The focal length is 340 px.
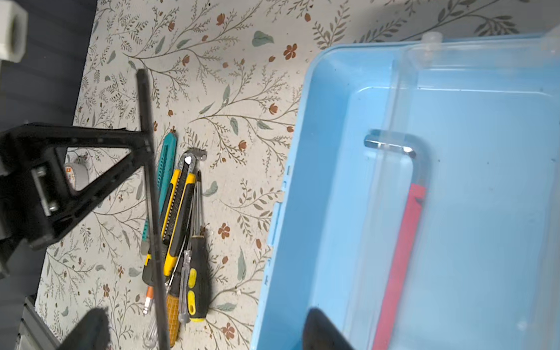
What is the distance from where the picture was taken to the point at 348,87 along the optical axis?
30.9cm

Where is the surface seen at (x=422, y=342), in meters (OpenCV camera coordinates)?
(0.096, 0.109, 0.283)

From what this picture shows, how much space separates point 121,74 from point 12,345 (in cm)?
59.5

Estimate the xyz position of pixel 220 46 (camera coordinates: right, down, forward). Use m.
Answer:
(-0.079, -0.158, 0.423)

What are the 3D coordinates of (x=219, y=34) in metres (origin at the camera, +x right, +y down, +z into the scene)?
(-0.082, -0.175, 0.426)

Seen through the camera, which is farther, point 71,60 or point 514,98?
point 71,60

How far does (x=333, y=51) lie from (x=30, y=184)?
22.1cm

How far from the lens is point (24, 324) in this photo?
2.114 ft

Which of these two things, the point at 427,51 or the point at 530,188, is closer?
the point at 427,51

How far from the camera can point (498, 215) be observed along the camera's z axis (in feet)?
0.876

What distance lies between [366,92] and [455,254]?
13.3cm

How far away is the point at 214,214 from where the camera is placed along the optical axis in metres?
0.400

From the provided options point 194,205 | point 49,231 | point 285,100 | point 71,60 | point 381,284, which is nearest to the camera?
point 49,231

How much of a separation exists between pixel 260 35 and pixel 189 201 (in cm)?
20.7

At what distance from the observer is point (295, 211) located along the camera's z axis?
0.282m

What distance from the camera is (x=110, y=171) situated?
199 millimetres

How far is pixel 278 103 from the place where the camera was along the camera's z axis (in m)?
0.367

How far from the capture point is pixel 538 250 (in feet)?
0.840

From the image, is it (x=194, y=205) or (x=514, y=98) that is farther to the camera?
(x=194, y=205)

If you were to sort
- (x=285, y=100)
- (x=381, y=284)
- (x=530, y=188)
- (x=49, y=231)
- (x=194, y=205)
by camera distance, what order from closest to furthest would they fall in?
1. (x=49, y=231)
2. (x=530, y=188)
3. (x=381, y=284)
4. (x=285, y=100)
5. (x=194, y=205)

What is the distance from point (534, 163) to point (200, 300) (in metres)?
0.305

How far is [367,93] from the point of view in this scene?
0.315 m

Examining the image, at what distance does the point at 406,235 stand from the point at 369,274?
0.143 feet
